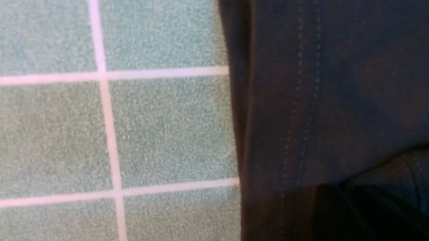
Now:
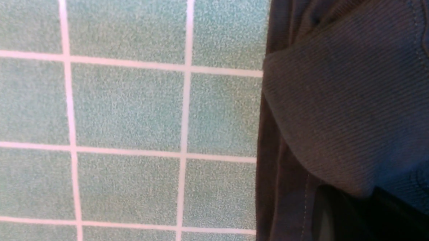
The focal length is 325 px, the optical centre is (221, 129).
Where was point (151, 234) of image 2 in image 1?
[59, 96]
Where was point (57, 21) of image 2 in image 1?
out of view
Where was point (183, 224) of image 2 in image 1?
[109, 73]
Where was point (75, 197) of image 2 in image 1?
out of view
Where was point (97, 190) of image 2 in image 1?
out of view
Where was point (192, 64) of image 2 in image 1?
out of view
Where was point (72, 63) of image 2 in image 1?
out of view
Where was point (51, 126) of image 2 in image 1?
out of view
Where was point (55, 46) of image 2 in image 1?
out of view
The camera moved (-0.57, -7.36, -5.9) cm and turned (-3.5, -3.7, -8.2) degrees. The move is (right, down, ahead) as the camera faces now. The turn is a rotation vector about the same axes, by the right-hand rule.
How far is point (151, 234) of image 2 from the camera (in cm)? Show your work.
Same point in image 1: (59, 96)
Lens distortion: small
Without the rotation = (59, 96) rotated by (3.5, 3.7, 8.2) degrees = (90, 56)
Shift in y = 56 − 234 = -178 px
Pixels from centre = 56 − 129 = -73 px
Depth = (focal length × move down − pixels from centre × move ahead) ÷ shift = (325 × (-7.36) − (-73) × (-5.9)) ÷ (-178) = (-2392 − 430.7) ÷ (-178) = -2822.7 ÷ (-178) = 15.9 cm
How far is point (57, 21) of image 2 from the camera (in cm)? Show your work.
Same point in image 1: out of view, so can't triangulate
Estimated depth ≈ 12.4 cm
